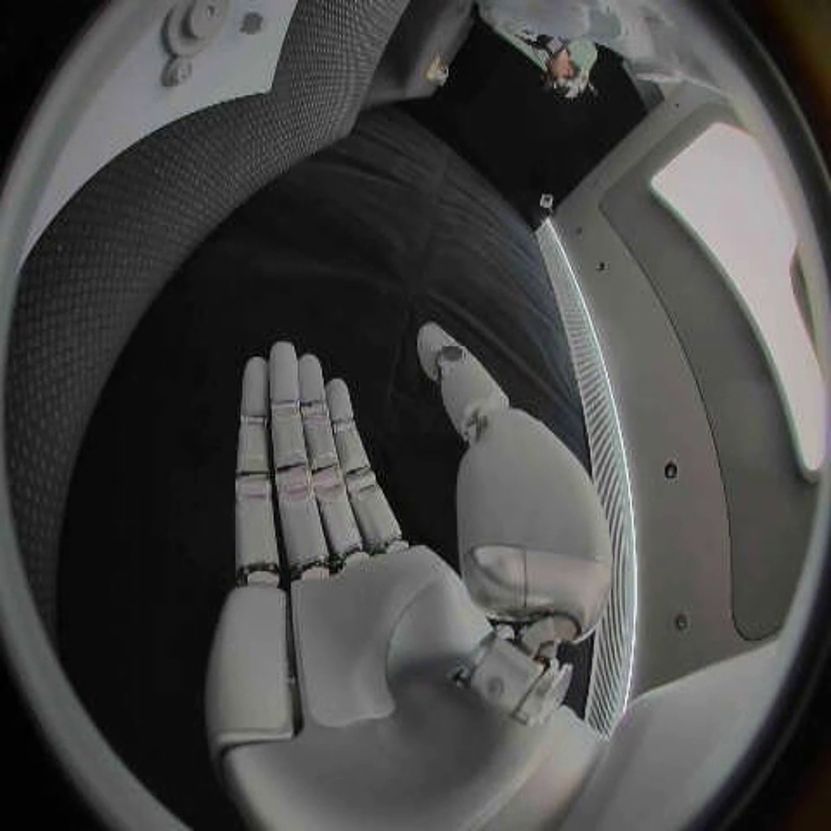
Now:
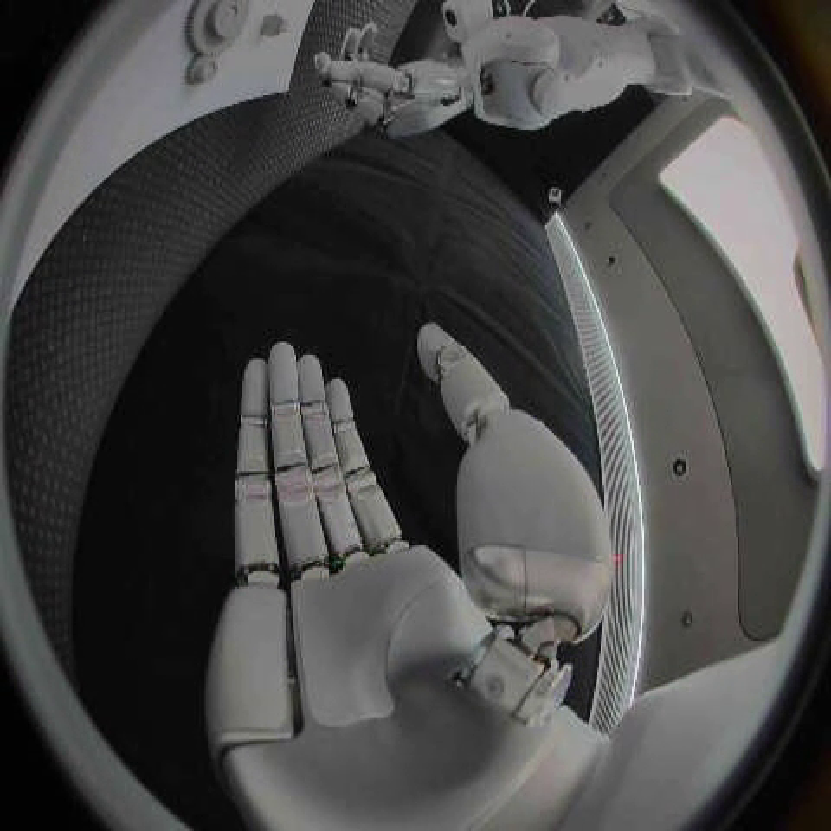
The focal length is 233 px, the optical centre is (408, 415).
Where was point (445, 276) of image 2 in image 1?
[435, 280]
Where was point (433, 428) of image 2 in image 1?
[421, 433]
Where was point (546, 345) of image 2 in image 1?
[536, 349]
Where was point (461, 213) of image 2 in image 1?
[452, 218]
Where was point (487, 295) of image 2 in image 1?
[477, 299]
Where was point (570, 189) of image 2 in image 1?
[561, 195]
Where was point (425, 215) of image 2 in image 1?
[415, 219]
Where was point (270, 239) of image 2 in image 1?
[258, 241]
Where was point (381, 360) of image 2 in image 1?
[368, 365]
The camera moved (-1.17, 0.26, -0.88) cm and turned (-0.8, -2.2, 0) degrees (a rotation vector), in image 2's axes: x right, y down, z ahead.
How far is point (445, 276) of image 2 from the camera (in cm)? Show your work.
Same point in image 1: (435, 280)
Lens distortion: too large to triangulate
Depth ≈ 100.4 cm
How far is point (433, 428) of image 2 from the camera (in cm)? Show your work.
Same point in image 1: (421, 433)
Lens distortion: small
Corrected for the turn = (421, 433) rotated by (0.8, 2.2, 0) degrees = (430, 430)
Parallax in x = 430 − 433 = -3 px, too small to triangulate
Depth ≈ 74.1 cm
